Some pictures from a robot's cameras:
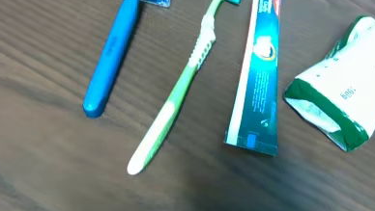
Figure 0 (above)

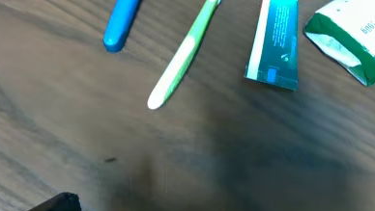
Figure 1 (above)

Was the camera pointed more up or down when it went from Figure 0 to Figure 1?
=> down
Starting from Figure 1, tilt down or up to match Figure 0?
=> up
